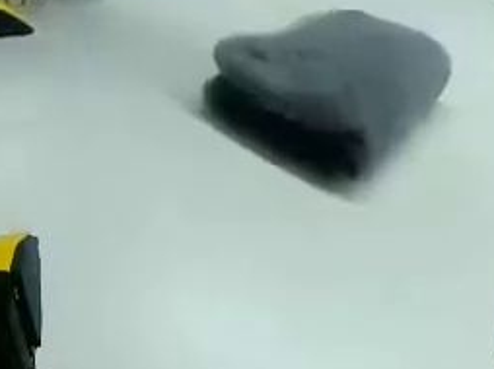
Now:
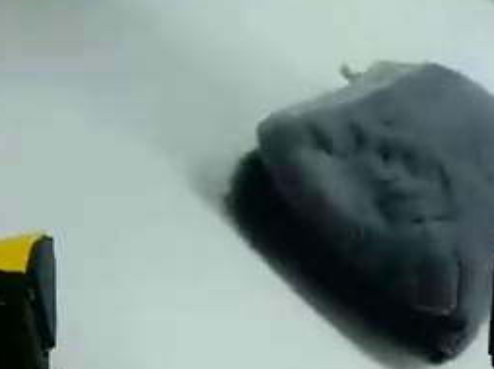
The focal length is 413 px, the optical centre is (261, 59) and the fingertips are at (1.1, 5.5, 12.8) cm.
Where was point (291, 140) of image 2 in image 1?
[233, 51]
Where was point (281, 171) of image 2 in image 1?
[231, 73]
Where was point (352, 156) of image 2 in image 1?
[282, 59]
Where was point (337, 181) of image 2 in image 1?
[271, 71]
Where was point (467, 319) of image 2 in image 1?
[365, 134]
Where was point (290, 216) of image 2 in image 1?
[244, 102]
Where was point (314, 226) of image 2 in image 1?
[258, 100]
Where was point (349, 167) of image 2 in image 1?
[280, 65]
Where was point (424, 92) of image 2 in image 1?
[335, 23]
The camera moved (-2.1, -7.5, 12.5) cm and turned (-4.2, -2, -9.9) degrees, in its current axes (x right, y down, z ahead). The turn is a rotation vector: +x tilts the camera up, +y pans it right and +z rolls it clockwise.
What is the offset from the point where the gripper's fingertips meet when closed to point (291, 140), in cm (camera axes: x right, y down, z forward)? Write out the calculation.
Same point in image 1: (233, 51)
Lens distortion: small
Without the rotation = (233, 51) rotated by (4.2, 2, 9.9) degrees = (252, 17)
Shift in y = 17 − 140 = -123 px
Pixels from centre = 17 − 59 = -42 px
Depth = (focal length × move down − pixels from centre × move ahead) / shift = (413 × (-7.5) − (-42) × 12.5) / (-123) = (-3097.5 − (-525)) / (-123) = -2572.5 / (-123) = 20.9 cm
Right of the camera = (x − centre x) × depth / focal length = (291 − 261) × 20.9 / 413 = 1.5 cm
Down from the camera = (y − centre y) × depth / focal length = (140 − 59) × 20.9 / 413 = 4.1 cm
From the fingertips = (right, down, depth) − fingertips = (1.5, 4.1, 20.9) − (1.1, 5.5, 12.8) = (0.4, -1.4, 8.1) cm
Between the fingers? no
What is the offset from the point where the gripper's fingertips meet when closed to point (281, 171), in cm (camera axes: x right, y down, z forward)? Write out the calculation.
Same point in image 1: (231, 73)
Lens distortion: small
Without the rotation = (231, 73) rotated by (4.2, 2, 9.9) degrees = (246, 39)
Shift in y = 39 − 171 = -132 px
Pixels from centre = 39 − 59 = -20 px
Depth = (focal length × move down − pixels from centre × move ahead) / shift = (413 × (-7.5) − (-20) × 12.5) / (-132) = (-3097.5 − (-250)) / (-132) = -2847.5 / (-132) = 21.6 cm
Right of the camera ≈ 1.1 cm
Down from the camera ≈ 6.0 cm
From the fingertips = (right, down, depth) − fingertips = (1.1, 6.0, 21.6) − (1.1, 5.5, 12.8) = (0.0, 0.5, 8.8) cm
Between the fingers? no
